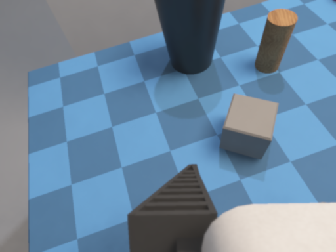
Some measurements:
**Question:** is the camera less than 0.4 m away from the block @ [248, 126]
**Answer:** Yes.

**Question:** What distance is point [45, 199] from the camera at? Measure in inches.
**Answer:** 7.9 in.

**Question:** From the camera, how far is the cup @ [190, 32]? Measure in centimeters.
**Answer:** 20.6 cm.

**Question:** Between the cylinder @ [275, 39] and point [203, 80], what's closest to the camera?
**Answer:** The cylinder @ [275, 39].

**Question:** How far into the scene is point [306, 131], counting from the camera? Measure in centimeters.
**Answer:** 20.9 cm.

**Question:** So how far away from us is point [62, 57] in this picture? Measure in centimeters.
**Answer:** 132.8 cm.

